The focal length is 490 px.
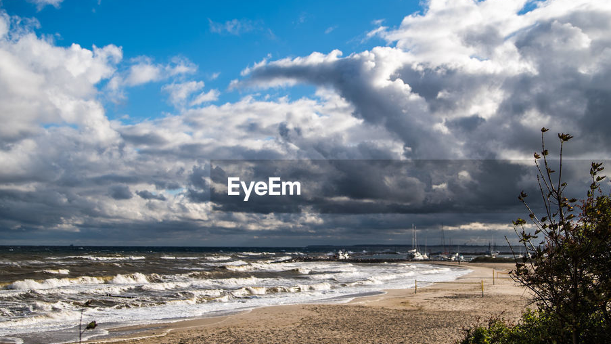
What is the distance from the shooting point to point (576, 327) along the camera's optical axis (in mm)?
4046

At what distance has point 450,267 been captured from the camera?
241 ft

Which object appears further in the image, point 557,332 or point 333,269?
point 333,269

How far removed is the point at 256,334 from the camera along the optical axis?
14.9 metres

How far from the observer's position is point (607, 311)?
5.10m

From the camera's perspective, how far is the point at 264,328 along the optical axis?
16211 millimetres

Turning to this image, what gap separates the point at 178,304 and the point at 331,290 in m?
11.5

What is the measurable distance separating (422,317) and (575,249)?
608 inches

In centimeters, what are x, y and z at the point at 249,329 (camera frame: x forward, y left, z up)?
(1593, 181, -515)

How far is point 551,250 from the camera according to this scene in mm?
4041

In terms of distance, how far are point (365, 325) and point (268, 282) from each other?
67.2 feet

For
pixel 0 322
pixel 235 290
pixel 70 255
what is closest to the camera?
pixel 0 322

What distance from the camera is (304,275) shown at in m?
46.0

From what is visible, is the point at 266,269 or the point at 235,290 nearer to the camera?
the point at 235,290

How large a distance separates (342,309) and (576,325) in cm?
1755

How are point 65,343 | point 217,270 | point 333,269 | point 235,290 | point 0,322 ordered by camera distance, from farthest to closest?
1. point 333,269
2. point 217,270
3. point 235,290
4. point 0,322
5. point 65,343

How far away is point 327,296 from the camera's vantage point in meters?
27.6

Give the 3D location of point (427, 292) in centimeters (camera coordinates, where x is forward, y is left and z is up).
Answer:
(2958, -757, -747)

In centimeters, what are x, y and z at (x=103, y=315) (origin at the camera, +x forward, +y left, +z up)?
(1906, 765, -549)

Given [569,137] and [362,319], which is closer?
[569,137]

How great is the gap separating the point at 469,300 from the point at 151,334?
16329 millimetres

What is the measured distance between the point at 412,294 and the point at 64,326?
18345 millimetres

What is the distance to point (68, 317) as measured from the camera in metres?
18.4
